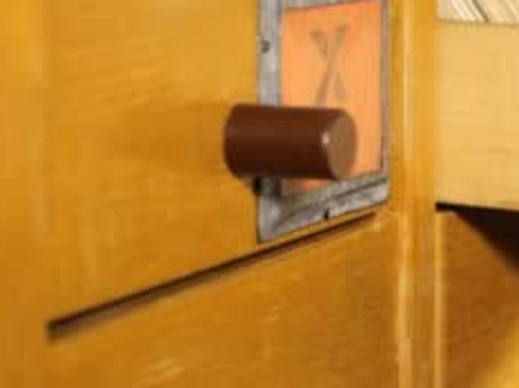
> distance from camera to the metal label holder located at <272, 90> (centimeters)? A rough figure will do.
85 centimeters.
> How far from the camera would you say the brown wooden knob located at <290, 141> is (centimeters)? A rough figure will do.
82 centimeters.
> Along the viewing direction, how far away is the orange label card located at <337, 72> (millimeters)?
881 millimeters.
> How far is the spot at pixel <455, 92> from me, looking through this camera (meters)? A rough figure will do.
0.93 meters.
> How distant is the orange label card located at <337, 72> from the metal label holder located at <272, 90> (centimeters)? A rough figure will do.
4 centimeters.
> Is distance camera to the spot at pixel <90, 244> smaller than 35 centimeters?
No.
